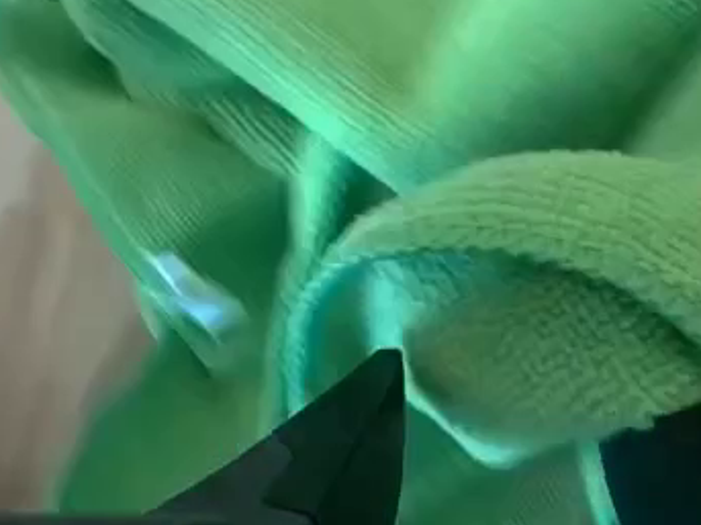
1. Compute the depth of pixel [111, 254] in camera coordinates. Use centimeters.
28.3 cm
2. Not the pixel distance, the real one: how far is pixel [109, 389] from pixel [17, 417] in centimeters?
3.3 cm
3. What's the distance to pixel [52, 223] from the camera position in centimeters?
28.3 cm
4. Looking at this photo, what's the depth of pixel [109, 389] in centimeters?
27.8 cm
